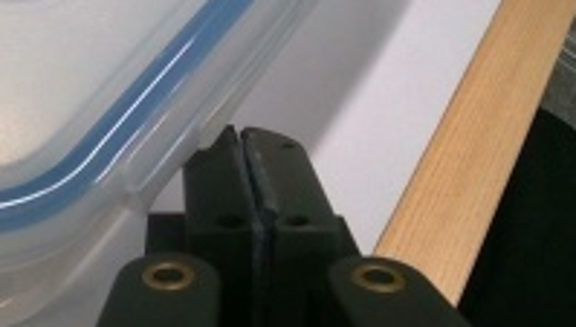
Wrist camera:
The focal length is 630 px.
Operator: Is the point at (154, 299) nearer than 170 mm to the camera or not? Yes or no?
Robot: yes
Operator: 150 mm: is the point at (519, 308) farther than that from the camera? Yes or no?
Robot: yes
Operator: Can you tell how much farther the camera is from the point at (534, 224) than from the point at (85, 180)?
Robot: 229 mm
Operator: Where along the depth axis is the point at (487, 56), counting from the camera?
Robot: 235 mm
Operator: Estimate how far from the lens the point at (531, 198) is.
Robot: 320 mm
Operator: Checking: how far is the point at (536, 235) from my camera right now?
Robot: 311 mm
Operator: The point at (536, 235) and the point at (487, 56): distance?
Robot: 114 mm
